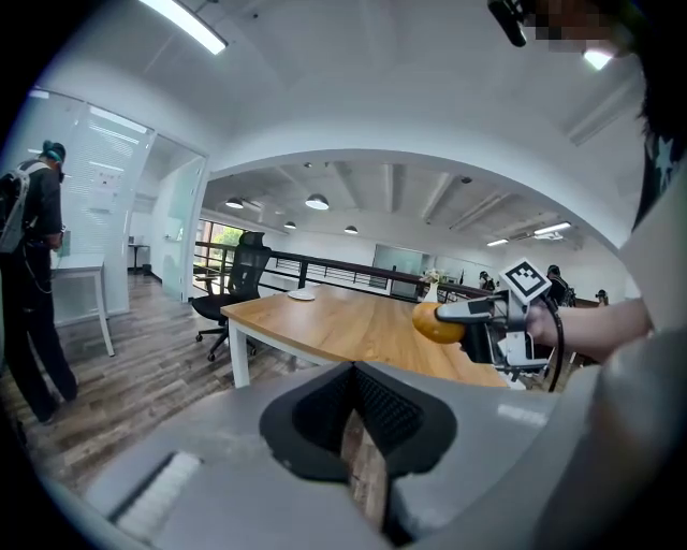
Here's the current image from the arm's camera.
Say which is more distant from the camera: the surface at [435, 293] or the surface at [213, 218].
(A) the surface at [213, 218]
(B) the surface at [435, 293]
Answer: A
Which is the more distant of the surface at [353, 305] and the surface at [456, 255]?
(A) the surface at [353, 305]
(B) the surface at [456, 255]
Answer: B
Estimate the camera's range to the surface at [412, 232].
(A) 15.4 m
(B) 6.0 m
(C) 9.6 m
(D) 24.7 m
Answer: B
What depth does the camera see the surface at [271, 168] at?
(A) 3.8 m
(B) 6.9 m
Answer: A
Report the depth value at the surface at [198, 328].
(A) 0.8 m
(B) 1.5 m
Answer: B
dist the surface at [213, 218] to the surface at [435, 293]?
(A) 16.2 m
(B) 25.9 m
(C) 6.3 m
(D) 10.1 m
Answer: C
